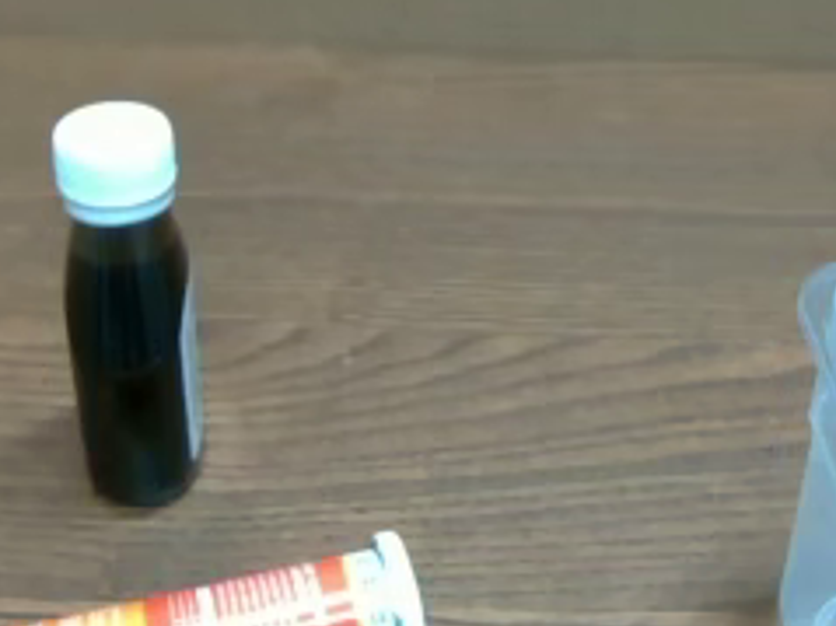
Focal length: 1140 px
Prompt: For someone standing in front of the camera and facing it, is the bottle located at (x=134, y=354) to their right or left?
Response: Right.

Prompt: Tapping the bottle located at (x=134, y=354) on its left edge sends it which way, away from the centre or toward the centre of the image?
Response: Toward the centre.

